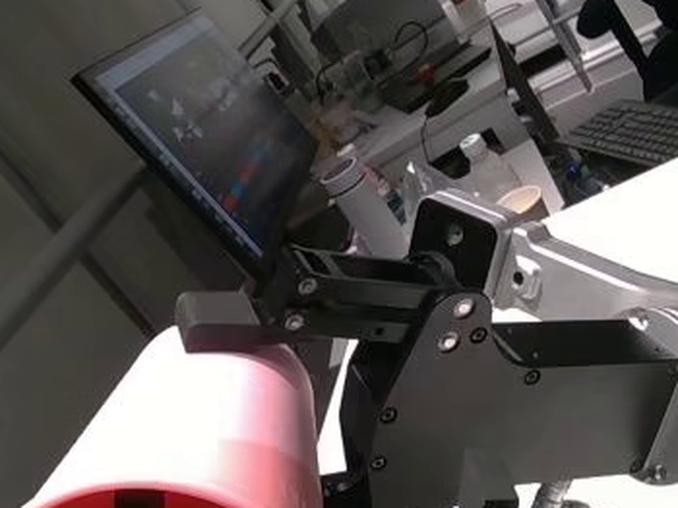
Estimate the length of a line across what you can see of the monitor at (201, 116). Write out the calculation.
True size ~ 37.1 cm
Endpoints: (133, 44), (290, 211)
Size in pixels = sqrt((290 - 133)**2 + (211 - 44)**2) = 229 px
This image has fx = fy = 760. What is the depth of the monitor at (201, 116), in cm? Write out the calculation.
Distance from the camera = focal length * true size / size in pixels = 760 * 37.1 / 229 = 123.1 cm
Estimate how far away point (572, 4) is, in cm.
281.6
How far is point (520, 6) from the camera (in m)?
2.858
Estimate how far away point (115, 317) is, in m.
1.439
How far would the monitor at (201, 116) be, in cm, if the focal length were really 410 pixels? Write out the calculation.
Distance from the camera = focal length * true size / size in pixels = 410 * 37.1 / 229 = 66.4 cm
